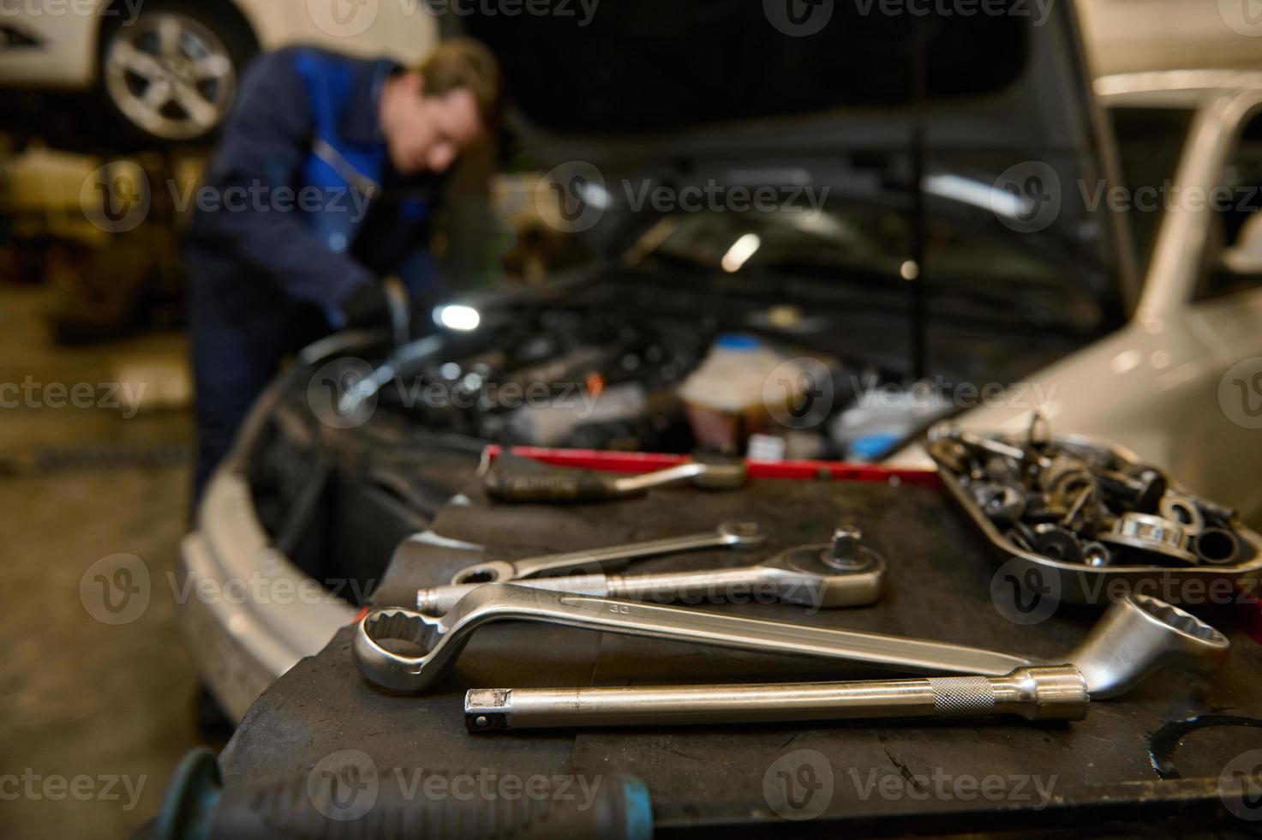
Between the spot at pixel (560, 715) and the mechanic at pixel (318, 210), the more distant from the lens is the mechanic at pixel (318, 210).
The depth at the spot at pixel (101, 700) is 158 cm.
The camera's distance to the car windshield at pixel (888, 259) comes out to 166 cm.
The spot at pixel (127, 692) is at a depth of 160 cm.
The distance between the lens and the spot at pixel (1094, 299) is 130 cm.
